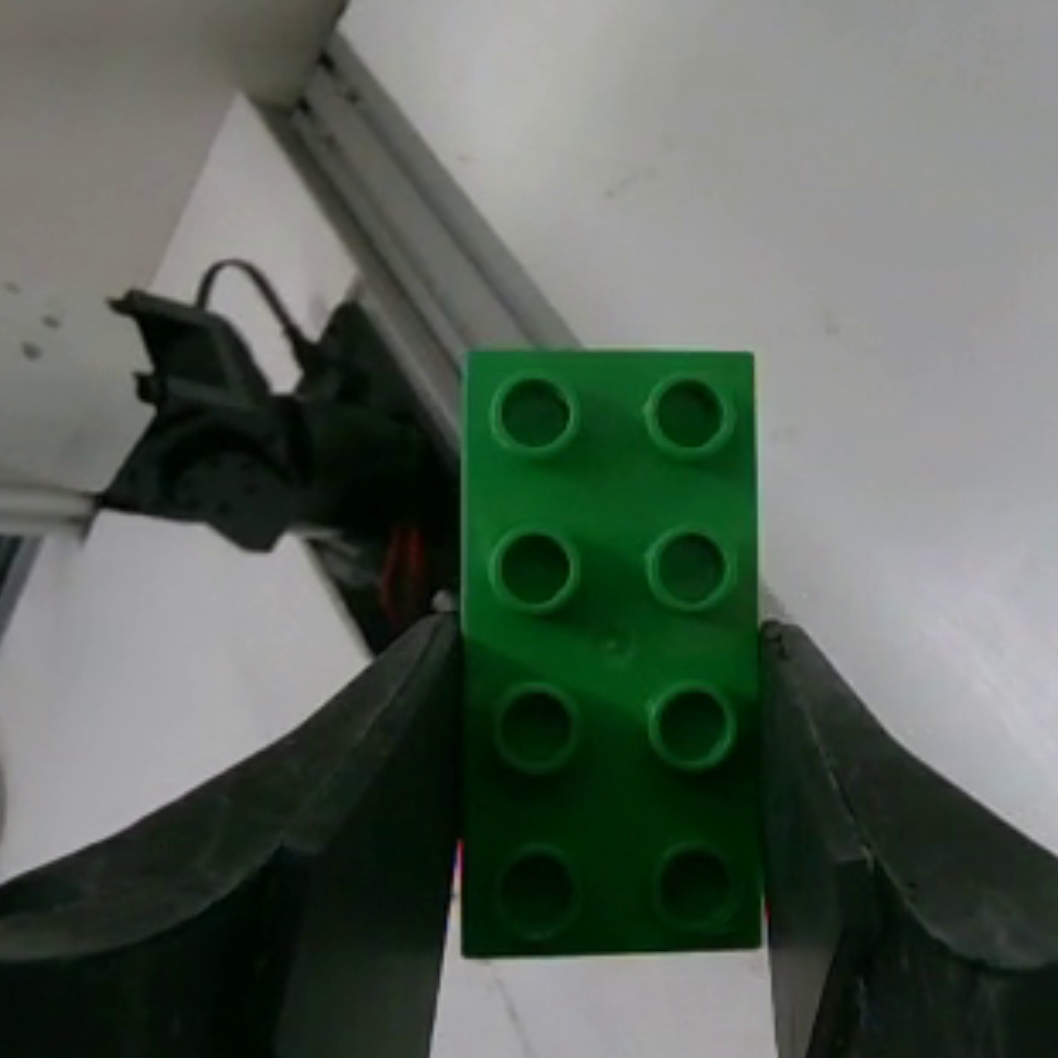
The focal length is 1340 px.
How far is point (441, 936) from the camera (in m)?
0.126
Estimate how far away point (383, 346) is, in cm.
64.4
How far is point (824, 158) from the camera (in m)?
0.470
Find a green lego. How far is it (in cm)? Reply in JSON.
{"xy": [609, 462], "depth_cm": 14.0}
